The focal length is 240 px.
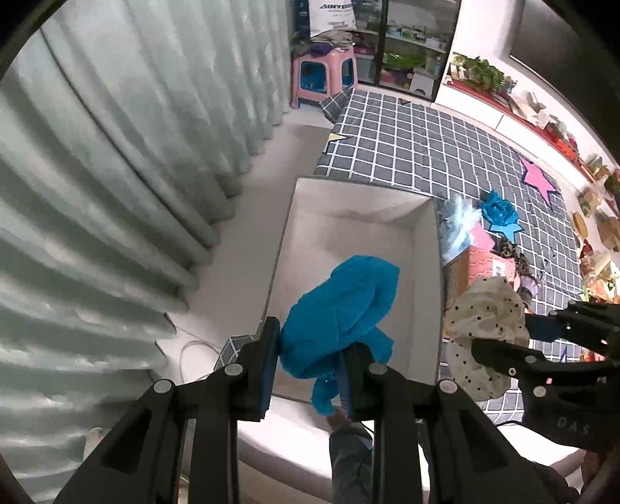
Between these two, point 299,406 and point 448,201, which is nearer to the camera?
point 448,201

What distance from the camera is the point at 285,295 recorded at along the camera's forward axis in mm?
351

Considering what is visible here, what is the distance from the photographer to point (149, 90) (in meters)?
0.403

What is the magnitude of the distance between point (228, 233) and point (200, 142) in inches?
17.52

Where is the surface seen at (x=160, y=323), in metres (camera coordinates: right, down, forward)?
(-0.581, 0.239, 0.814)

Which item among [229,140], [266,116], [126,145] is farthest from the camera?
[266,116]

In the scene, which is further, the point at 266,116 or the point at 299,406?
the point at 266,116

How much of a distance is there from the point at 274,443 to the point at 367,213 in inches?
34.17

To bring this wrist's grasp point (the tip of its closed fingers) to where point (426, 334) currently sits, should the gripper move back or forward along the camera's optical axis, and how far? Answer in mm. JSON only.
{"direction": "forward", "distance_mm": 140}

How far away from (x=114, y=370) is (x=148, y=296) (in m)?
0.311

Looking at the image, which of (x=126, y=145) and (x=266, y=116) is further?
(x=266, y=116)

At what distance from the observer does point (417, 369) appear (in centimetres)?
27.0

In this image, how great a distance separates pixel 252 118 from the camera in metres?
0.989

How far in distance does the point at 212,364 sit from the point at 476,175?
3.581 feet

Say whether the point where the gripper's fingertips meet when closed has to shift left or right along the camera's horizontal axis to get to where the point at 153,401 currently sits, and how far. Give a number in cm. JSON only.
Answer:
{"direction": "left", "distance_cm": 5.0}

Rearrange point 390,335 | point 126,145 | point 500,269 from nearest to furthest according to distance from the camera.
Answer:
point 500,269
point 390,335
point 126,145

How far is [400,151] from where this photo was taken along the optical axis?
463mm

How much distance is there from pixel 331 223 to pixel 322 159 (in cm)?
15.9

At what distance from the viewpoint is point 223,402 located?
0.062 metres

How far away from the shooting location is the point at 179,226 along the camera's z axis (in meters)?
0.758

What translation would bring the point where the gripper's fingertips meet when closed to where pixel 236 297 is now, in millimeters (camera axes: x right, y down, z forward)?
(-282, 104, 818)

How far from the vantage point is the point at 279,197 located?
3.629 ft

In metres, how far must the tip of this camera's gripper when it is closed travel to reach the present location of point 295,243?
0.264

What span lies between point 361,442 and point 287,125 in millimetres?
1612

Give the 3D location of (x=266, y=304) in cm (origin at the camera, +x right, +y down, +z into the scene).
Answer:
(-4.1, 4.4, 25.7)

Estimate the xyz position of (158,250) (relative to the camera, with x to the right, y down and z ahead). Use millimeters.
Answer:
(-503, -47, 708)

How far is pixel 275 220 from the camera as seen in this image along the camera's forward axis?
3.485 feet
